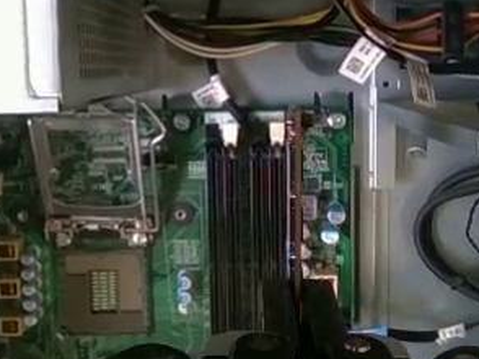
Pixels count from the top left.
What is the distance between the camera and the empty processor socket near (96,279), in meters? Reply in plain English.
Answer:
The camera sees the empty processor socket near (96,279) at a depth of 0.305 m.
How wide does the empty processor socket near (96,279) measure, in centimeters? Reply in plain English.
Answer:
To fit around the empty processor socket near (96,279), the fingers should spread 4.1 cm.
